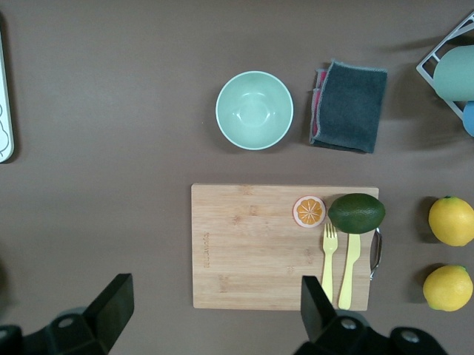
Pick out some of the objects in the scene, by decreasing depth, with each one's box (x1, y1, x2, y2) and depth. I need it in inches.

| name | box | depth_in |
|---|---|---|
| wooden cutting board | [192, 184, 378, 311] | 20.5 |
| yellow knife | [338, 234, 361, 310] | 20.3 |
| yellow fork | [321, 223, 338, 302] | 19.9 |
| orange slice | [293, 196, 326, 228] | 19.8 |
| mint green bowl | [216, 71, 293, 150] | 19.0 |
| yellow lemon | [423, 265, 473, 311] | 18.9 |
| white plastic tray | [416, 12, 474, 120] | 18.8 |
| folded cloth | [310, 61, 387, 153] | 18.6 |
| yellow lemon | [429, 196, 474, 246] | 18.3 |
| green avocado | [327, 193, 385, 234] | 17.7 |

